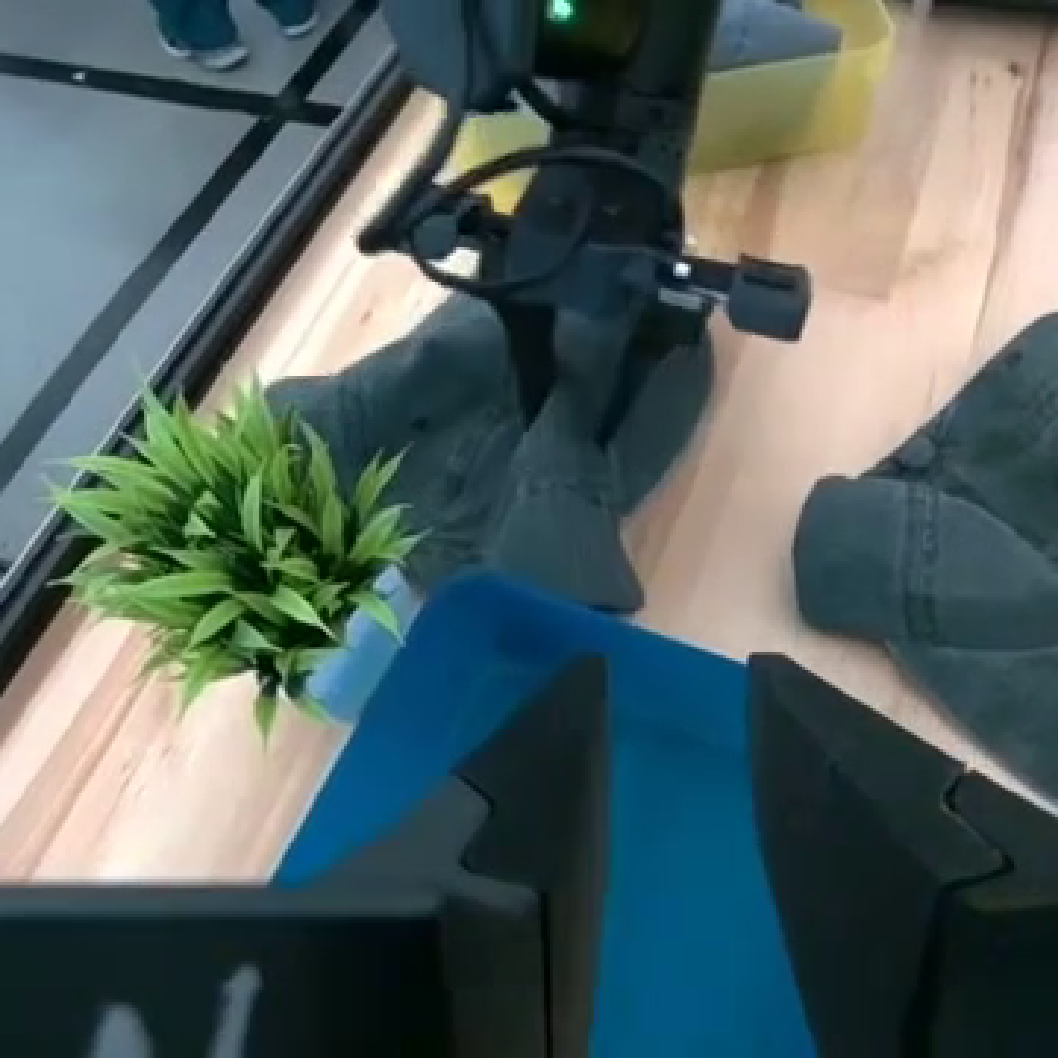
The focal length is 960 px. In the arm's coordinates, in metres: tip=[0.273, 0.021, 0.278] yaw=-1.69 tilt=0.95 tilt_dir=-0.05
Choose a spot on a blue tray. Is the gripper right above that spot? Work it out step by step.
Blue tray: at (695, 997)
Spot straight below the gripper: (697, 1041)
Error right in the picture: about -0.001 m
Error up in the picture: about 0.015 m
Picture right, in the arm's axes = (cos(yaw), sin(yaw)) = (cos(-1.69), sin(-1.69)) = (-0.119, -0.993)
Picture up, in the arm's axes = (-sin(yaw), cos(yaw)) = (0.993, -0.119)
Move = error right * picture right + error up * picture up = -0.001 * (-0.119, -0.993) + 0.015 * (0.993, -0.119) = (0.015, -0.001) m
Target = tip + move = (0.273, 0.021) + (0.015, -0.001) = (0.288, 0.020) m
Length of the move = sqrt(0.015^2 + (-0.001)^2) = 0.015 m
Lined up (within 0.02 m)? 0.015 < 0.02, so yes
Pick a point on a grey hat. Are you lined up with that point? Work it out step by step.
Grey hat: at (518, 495)
Spot straight below the gripper: (697, 1041)
Error right in the picture: about -0.069 m
Error up in the picture: about 0.216 m
Picture right, in the arm's axes = (cos(yaw), sin(yaw)) = (cos(-1.69), sin(-1.69)) = (-0.119, -0.993)
Picture up, in the arm's axes = (-sin(yaw), cos(yaw)) = (0.993, -0.119)
Move = error right * picture right + error up * picture up = -0.069 * (-0.119, -0.993) + 0.216 * (0.993, -0.119) = (0.223, 0.043) m
Target = tip + move = (0.273, 0.021) + (0.223, 0.043) = (0.496, 0.064) m
Length of the move = sqrt(0.223^2 + 0.043^2) = 0.227 m
Lined up (within 0.02 m)? 0.227 >= 0.02, so no
